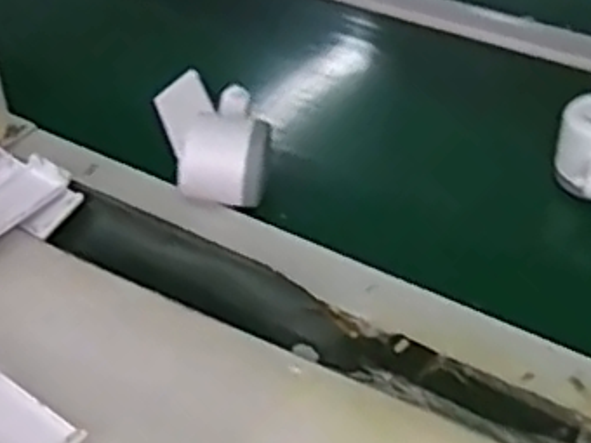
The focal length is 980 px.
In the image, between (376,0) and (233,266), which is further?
(376,0)

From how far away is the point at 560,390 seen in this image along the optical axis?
526mm

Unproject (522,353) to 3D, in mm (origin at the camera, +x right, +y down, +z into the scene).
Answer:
(126, 73, 544)

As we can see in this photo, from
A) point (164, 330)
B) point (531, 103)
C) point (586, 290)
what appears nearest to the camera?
point (164, 330)

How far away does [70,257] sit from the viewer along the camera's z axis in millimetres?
613

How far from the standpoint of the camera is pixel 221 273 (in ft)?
1.926

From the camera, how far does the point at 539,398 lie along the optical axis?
522 millimetres

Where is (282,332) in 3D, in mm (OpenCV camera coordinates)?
(-7, 64, 563)

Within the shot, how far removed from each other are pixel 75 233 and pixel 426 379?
247mm

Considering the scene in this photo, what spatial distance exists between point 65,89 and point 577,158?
472mm

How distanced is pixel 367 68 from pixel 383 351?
443mm

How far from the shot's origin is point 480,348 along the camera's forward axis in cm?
54.9

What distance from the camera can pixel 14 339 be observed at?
1.828 ft

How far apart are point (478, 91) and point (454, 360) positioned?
1.299 feet

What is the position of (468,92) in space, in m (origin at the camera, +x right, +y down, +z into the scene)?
(0.156, -0.116, 0.883)

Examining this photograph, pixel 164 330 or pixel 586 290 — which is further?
pixel 586 290

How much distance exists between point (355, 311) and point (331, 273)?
4.0cm

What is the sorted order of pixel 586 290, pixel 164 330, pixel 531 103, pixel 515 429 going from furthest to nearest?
pixel 531 103 > pixel 586 290 > pixel 164 330 > pixel 515 429

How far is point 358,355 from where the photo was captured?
55.0 cm

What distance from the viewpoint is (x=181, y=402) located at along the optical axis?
51.9cm

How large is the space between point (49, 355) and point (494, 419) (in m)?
0.246

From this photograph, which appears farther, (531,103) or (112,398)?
(531,103)

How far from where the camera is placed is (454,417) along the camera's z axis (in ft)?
1.667
